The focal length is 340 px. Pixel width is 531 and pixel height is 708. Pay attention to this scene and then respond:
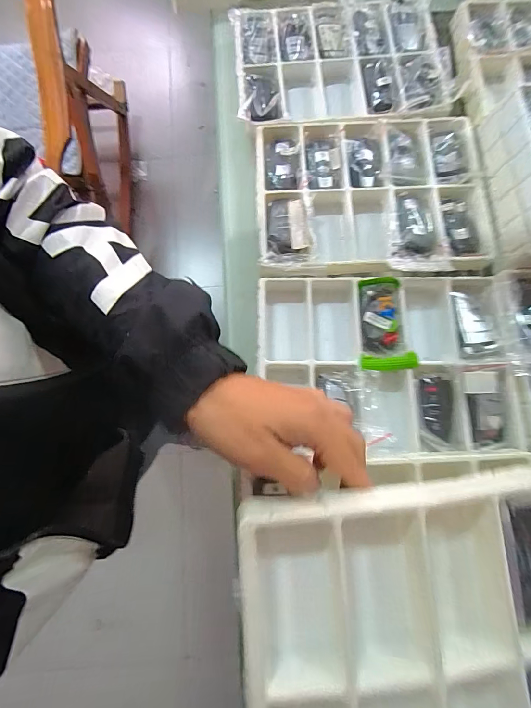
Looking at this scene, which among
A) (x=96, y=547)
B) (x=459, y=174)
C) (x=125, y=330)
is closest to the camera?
(x=125, y=330)

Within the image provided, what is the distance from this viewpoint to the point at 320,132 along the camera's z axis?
0.37 meters

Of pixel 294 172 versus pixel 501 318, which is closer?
pixel 501 318

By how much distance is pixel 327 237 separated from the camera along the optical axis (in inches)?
14.66

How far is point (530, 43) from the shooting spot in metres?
0.38

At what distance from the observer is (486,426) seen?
31.8 centimetres

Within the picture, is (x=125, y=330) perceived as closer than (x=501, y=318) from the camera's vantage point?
Yes

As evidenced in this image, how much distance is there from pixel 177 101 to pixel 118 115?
0.34 meters

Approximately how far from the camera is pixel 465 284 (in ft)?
1.14

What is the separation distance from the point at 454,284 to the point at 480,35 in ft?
1.05

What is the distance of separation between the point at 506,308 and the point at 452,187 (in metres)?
0.14

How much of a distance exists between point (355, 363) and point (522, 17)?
1.569 ft

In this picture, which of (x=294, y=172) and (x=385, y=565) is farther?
(x=294, y=172)

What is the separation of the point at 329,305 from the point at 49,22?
1.15 meters

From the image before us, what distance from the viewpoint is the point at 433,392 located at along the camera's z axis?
1.077 ft

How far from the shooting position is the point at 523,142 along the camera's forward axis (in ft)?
1.05

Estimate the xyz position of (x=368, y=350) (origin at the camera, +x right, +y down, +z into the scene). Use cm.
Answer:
(10.0, -0.5, 33.3)

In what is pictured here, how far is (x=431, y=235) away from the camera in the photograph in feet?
1.15

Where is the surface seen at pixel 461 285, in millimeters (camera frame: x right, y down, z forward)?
(201, -72, 350)

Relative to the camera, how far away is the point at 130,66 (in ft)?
4.89

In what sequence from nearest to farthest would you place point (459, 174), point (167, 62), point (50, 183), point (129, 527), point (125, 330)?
point (125, 330) < point (50, 183) < point (129, 527) < point (459, 174) < point (167, 62)

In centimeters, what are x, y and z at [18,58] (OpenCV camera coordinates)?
(-76.4, -91.6, 98.5)

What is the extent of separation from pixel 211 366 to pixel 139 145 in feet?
5.54
